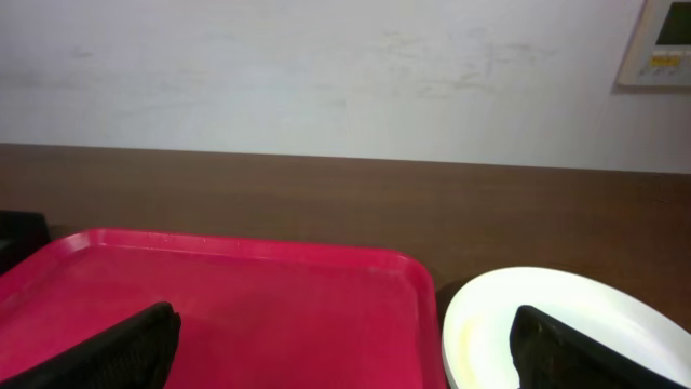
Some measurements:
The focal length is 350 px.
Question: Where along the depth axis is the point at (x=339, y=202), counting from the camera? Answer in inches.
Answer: 19.4

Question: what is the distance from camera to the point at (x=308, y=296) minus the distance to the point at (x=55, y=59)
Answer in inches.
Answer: -10.9

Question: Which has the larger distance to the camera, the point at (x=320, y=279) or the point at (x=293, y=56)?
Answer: point at (x=293, y=56)

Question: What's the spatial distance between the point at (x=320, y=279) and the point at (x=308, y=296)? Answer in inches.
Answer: 1.0

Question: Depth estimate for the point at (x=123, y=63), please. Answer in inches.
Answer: 23.5

